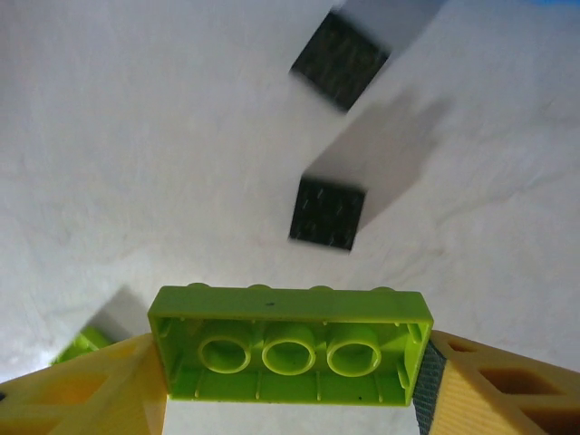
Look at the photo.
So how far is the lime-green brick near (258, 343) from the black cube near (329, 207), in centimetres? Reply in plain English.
The distance of the lime-green brick near (258, 343) from the black cube near (329, 207) is about 8.9 centimetres.
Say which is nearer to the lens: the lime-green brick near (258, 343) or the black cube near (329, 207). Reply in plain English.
Between the lime-green brick near (258, 343) and the black cube near (329, 207), the lens is nearest to the lime-green brick.
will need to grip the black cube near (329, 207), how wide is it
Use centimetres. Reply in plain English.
To fit around the black cube near (329, 207), the fingers should spread 3.1 centimetres.
